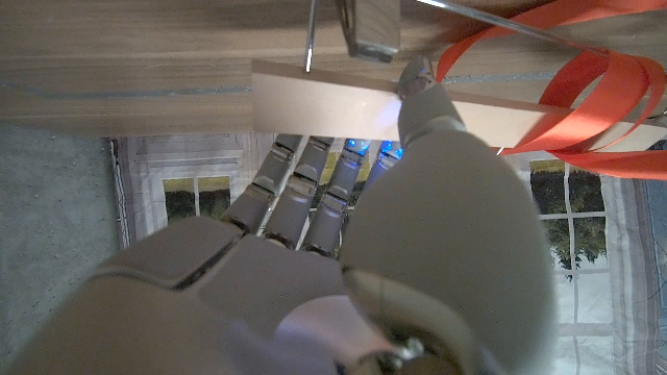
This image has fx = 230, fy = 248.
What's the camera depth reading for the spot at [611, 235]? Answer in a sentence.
The camera sees the spot at [611, 235] at a depth of 54.2 centimeters.
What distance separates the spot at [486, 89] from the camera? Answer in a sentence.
Along the camera's viewing axis, the spot at [486, 89] is 32.2 centimeters out.
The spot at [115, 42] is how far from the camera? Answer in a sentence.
The distance between the lens and the spot at [115, 42] is 19.5 centimeters.
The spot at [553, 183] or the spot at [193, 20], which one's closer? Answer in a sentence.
Looking at the spot at [193, 20] and the spot at [553, 183], the camera sits closer to the spot at [193, 20].
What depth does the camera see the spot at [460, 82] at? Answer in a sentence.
Measured from the camera, the spot at [460, 82] is 29.8 centimeters away.
